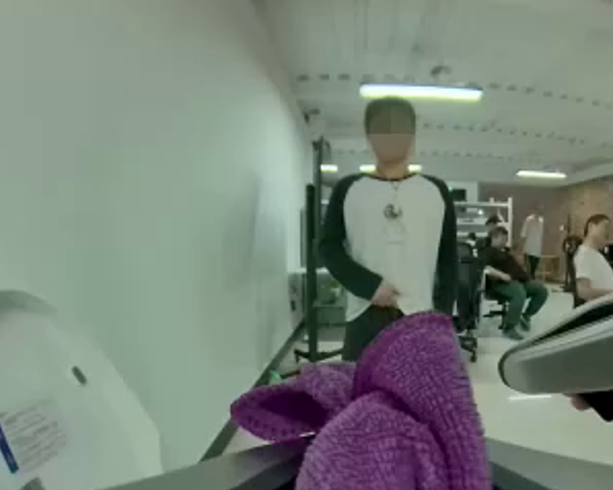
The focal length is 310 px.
Tell me the distance from the camera to point (142, 464).
(a) 22.8 inches (b) 32.2 inches
Answer:
(a) 22.8 inches
nearer the camera? point (519, 9) or point (165, 68)
(a) point (165, 68) (b) point (519, 9)
Answer:
(a) point (165, 68)
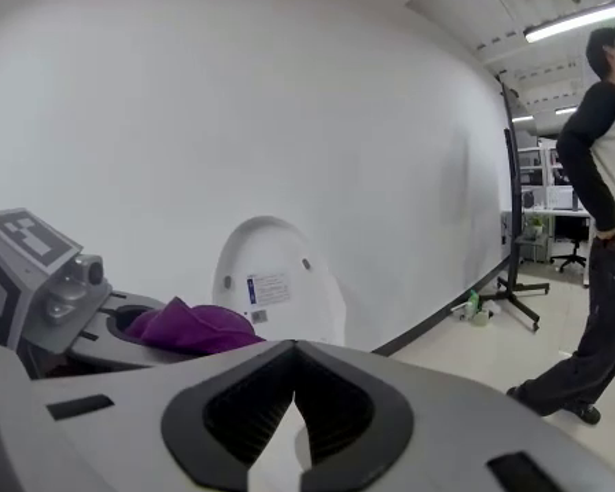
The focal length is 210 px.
Tell me the distance from the camera to the lid at (276, 285).
(a) 26.3 inches (b) 50.8 inches
Answer:
(a) 26.3 inches
nearer the camera? the cloth at (191, 326) or point (227, 57)
(a) point (227, 57) (b) the cloth at (191, 326)
Answer:
(b) the cloth at (191, 326)
